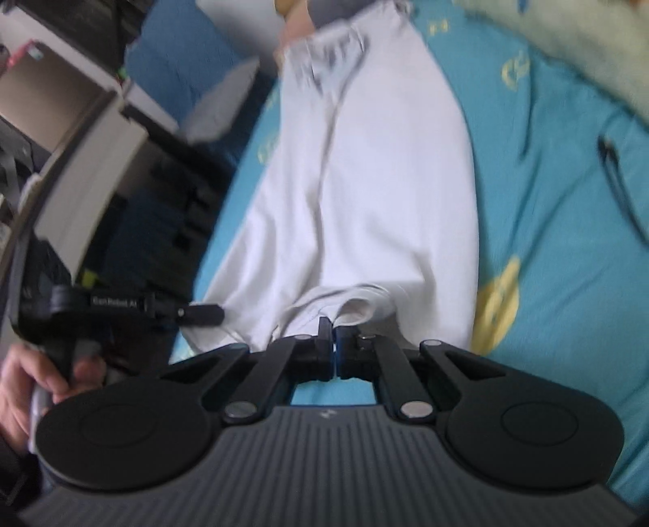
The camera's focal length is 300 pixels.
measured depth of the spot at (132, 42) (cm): 108.8
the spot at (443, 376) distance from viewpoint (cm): 7.2
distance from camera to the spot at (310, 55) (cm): 45.5
